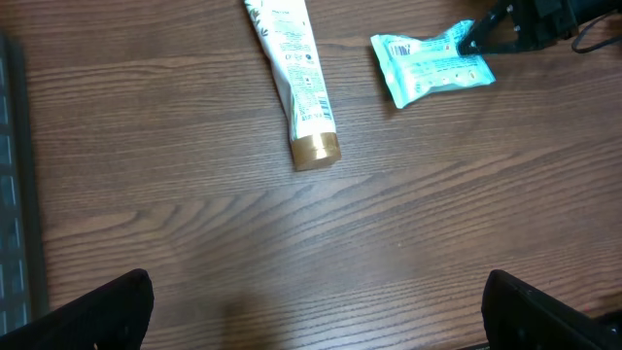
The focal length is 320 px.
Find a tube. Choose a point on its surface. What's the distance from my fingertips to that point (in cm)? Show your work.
Where the fingertips would meet: pixel (309, 287), depth ≈ 9.5 cm
Tube: pixel (279, 16), depth ≈ 33.1 cm
Forward = object depth - fingertip depth = 33.1 - 9.5 = 23.6 cm
Right of the fingertips ≈ -3.4 cm
Down from the fingertips ≈ -20.2 cm
Straight-line distance = √(forward² + right² + down²) = √(23.6² + (-3.4)² + (-20.2)²) = 31.2 cm
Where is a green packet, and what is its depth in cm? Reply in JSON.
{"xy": [424, 66], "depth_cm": 35.1}
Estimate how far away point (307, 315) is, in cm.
33.6
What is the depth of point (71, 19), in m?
0.337
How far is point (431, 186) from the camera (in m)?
0.363
